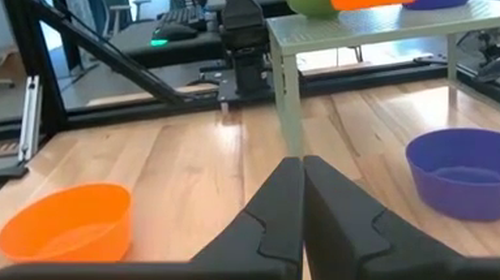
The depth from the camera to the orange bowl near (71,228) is 17.4 inches.
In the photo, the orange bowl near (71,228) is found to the left of the gripper.
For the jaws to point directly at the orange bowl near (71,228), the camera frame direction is down.
